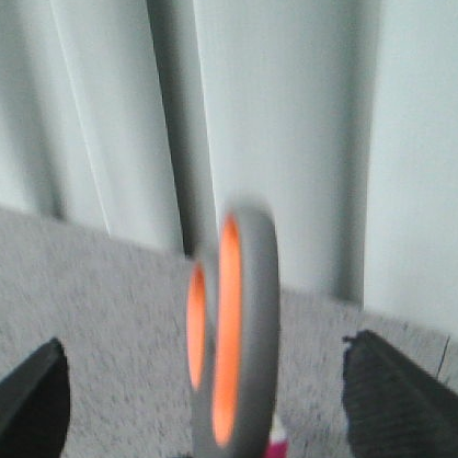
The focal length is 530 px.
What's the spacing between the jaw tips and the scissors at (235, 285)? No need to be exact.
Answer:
4 centimeters.
